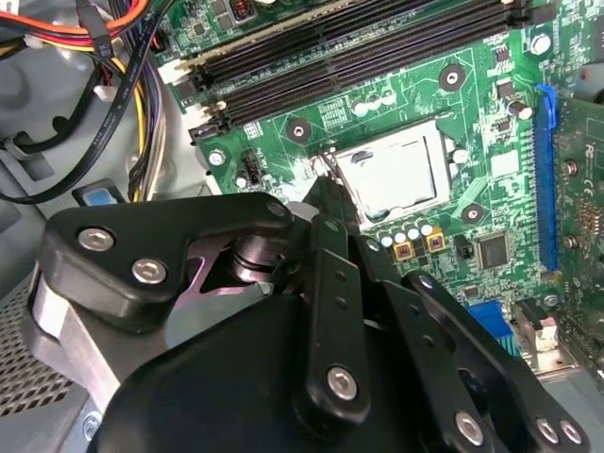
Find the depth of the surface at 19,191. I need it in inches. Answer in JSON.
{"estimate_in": 8.2}
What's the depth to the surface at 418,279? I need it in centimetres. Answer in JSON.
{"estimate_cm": 12.1}
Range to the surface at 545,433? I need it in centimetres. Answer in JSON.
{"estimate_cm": 7.7}
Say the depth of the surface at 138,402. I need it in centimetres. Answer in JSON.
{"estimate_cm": 5.3}
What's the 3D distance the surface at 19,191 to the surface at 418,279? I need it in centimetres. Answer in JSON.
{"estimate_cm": 21.8}
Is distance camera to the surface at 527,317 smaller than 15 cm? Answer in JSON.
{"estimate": false}
